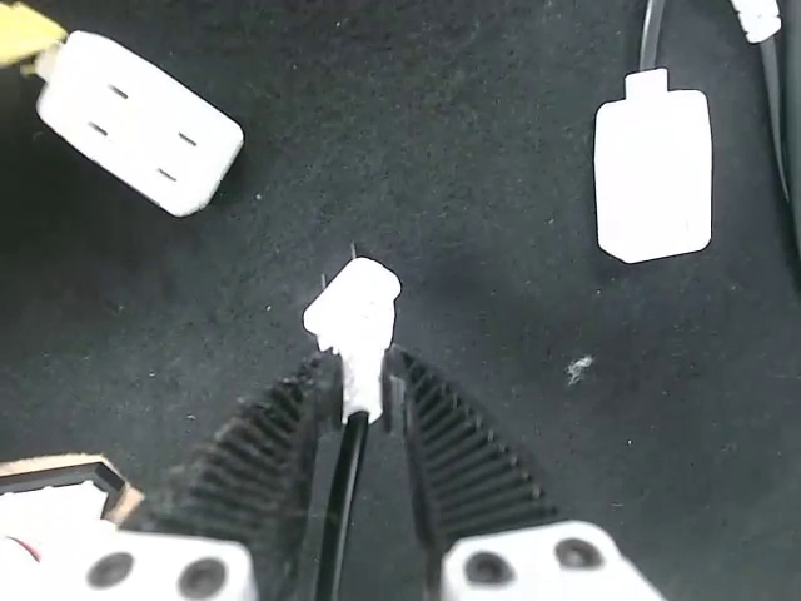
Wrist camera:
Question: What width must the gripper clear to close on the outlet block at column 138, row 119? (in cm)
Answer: 3.2

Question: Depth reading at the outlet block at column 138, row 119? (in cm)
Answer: 15.8

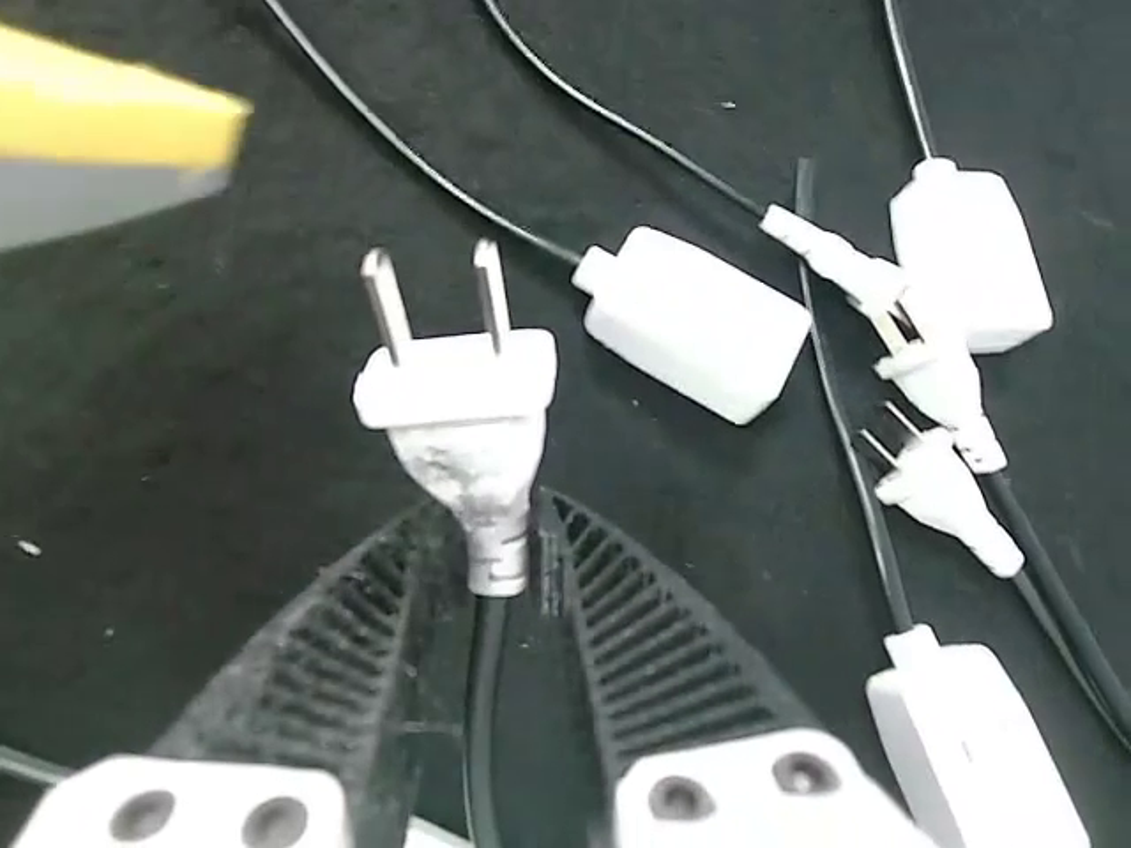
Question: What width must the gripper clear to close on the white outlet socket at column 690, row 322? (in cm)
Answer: 3.3

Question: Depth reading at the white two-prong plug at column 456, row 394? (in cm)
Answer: 10.1

